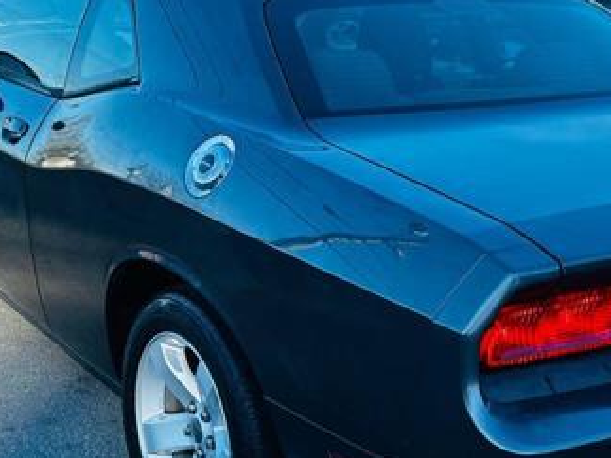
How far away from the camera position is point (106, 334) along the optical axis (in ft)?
10.4

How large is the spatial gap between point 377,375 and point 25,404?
2087 mm

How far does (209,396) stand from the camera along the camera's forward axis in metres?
2.67

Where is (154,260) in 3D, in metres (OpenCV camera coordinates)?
(-0.38, 0.08, 2.75)

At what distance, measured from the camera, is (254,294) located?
238cm

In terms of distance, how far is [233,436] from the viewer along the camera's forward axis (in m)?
2.50

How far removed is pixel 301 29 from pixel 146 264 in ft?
2.42

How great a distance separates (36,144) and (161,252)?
2.69ft

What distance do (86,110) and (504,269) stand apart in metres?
1.66

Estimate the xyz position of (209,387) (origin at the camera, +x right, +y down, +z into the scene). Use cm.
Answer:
(-24, 39, 266)

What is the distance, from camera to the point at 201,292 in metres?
2.57

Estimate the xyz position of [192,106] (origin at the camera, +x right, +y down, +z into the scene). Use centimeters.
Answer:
(-28, -31, 277)

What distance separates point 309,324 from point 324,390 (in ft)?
0.46

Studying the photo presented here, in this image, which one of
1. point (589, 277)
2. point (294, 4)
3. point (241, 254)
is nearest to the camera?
point (589, 277)

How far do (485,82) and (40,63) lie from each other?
1.47 meters

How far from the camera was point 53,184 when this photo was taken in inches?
127

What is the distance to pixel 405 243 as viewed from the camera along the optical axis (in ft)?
6.72

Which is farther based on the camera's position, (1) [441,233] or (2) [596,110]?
(2) [596,110]

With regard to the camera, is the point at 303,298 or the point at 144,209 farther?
the point at 144,209

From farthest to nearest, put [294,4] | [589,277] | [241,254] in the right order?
[294,4] > [241,254] > [589,277]

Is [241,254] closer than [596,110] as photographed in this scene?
Yes

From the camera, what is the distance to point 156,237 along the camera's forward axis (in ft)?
8.99

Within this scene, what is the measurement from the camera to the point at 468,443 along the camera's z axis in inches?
74.3
